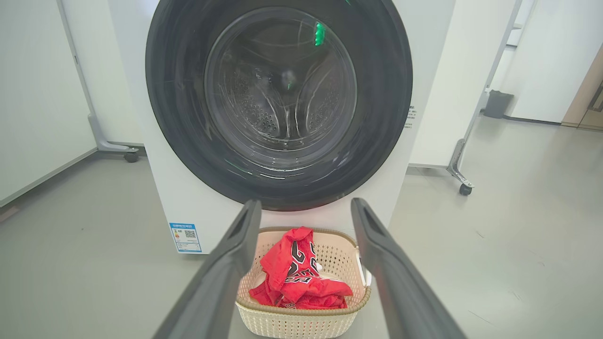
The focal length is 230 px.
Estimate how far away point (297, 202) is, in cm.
50.2
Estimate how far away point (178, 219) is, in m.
0.55
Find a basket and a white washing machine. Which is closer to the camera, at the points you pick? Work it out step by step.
Basket: pixel (273, 321), depth: about 39.4 cm
White washing machine: pixel (279, 84), depth: about 45.7 cm
Depths: 39.4 < 45.7
Closer: basket
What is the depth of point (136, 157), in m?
1.03
